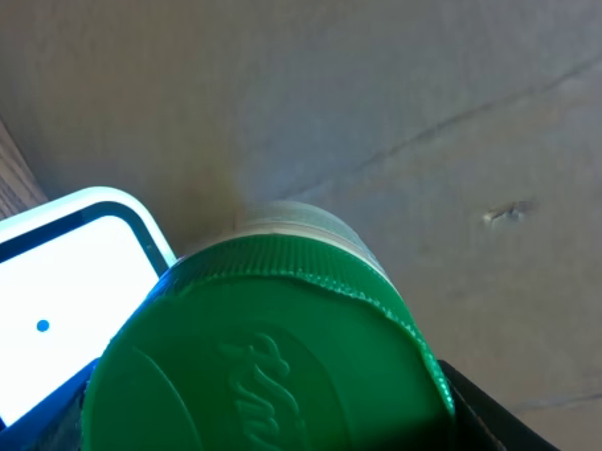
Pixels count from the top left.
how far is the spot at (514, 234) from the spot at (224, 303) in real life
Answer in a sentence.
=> A string stretched from the spot at (224, 303) to the spot at (514, 234) would measure 6.3 in.
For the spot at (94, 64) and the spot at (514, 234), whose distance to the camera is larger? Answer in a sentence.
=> In this photo, of the spot at (94, 64) and the spot at (514, 234), the more distant one is the spot at (94, 64).
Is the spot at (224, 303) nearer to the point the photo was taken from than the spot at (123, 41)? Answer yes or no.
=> Yes.
